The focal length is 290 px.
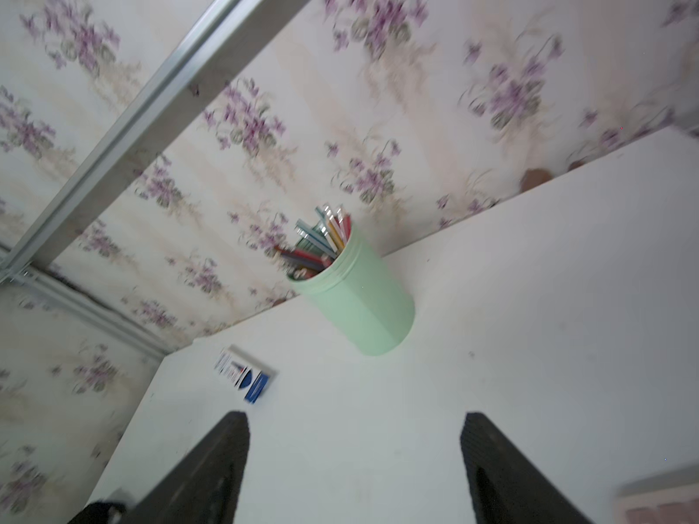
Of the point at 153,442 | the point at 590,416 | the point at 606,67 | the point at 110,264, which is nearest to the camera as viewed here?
the point at 590,416

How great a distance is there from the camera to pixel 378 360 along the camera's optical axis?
39.3 cm

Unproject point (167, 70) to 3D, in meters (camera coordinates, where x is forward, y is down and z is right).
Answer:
(0.365, -0.223, -0.228)

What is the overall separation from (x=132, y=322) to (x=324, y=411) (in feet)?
2.23

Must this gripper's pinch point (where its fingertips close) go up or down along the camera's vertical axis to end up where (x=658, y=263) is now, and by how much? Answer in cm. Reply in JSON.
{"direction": "up", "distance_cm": 4.9}

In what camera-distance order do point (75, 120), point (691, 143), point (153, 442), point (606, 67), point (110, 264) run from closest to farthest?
point (691, 143) < point (606, 67) < point (75, 120) < point (153, 442) < point (110, 264)

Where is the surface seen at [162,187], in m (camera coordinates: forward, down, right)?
(0.523, -0.124, -0.335)

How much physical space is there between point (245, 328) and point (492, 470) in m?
0.64

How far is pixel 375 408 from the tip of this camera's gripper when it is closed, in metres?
0.28

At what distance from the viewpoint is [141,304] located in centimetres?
74.3

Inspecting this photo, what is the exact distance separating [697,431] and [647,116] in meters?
0.37

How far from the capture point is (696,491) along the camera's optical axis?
7.11 inches

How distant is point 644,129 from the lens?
0.40 meters

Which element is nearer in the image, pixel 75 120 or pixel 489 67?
pixel 489 67

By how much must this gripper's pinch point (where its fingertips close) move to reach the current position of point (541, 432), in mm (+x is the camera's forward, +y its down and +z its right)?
(157, 86, 163)

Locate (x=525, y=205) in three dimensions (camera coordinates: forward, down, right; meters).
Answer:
(0.412, -0.074, 0.246)

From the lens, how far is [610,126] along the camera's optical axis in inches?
15.73

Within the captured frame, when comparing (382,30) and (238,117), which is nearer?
(382,30)

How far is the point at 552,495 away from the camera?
6.4 centimetres

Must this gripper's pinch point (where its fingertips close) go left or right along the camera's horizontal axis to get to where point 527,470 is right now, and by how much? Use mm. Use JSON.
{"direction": "right", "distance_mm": 42}

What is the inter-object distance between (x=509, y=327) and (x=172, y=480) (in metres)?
0.33

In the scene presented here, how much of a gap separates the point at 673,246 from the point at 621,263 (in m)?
0.04

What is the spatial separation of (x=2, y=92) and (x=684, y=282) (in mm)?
881

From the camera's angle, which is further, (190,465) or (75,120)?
(75,120)

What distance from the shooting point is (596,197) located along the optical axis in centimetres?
35.6

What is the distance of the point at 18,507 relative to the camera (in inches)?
22.03

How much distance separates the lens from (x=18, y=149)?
0.50 metres
